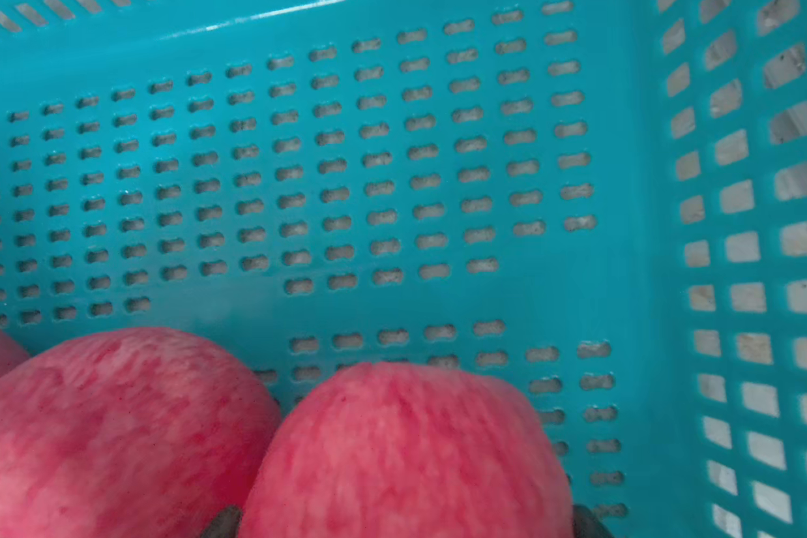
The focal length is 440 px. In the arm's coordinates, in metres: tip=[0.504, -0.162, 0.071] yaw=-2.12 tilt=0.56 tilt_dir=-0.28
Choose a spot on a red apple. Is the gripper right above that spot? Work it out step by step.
Red apple: pixel (403, 537)
Where the gripper would land: (405, 518)
Gap right in the picture ≈ 0.005 m
Gap up in the picture ≈ 0.010 m (measured parallel to the ground, though from here the point appears below the landing spot)
Picture right, in the arm's axes = (cos(yaw), sin(yaw)) = (cos(-2.12), sin(-2.12)) = (-0.522, -0.853)
Picture up, in the arm's axes = (-sin(yaw), cos(yaw)) = (0.853, -0.522)
Move = gap right × picture right + gap up × picture up = 0.005 × (-0.522, -0.853) + 0.010 × (0.853, -0.522) = (0.006, -0.009) m
Target = tip + move = (0.504, -0.162) + (0.006, -0.009) = (0.510, -0.171) m
Distance to move = √(0.006² + (-0.009)²) = 0.011 m
Lined up (within 0.02 m)? 0.011 < 0.02, so yes
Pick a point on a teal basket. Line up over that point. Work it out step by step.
Teal basket: pixel (608, 132)
Where the gripper would land: (405, 518)
Gap right in the picture ≈ 0.057 m
Gap up in the picture ≈ 0.093 m
Picture right, in the arm's axes = (cos(yaw), sin(yaw)) = (cos(-2.12), sin(-2.12)) = (-0.522, -0.853)
Picture up, in the arm's axes = (-sin(yaw), cos(yaw)) = (0.853, -0.522)
Move = gap right × picture right + gap up × picture up = 0.057 × (-0.522, -0.853) + 0.093 × (0.853, -0.522) = (0.050, -0.097) m
Target = tip + move = (0.504, -0.162) + (0.050, -0.097) = (0.554, -0.259) m
Distance to move = √(0.050² + (-0.097)²) = 0.109 m
Lined up to begin with (within 0.02 m)? 0.109 ≥ 0.02, so no
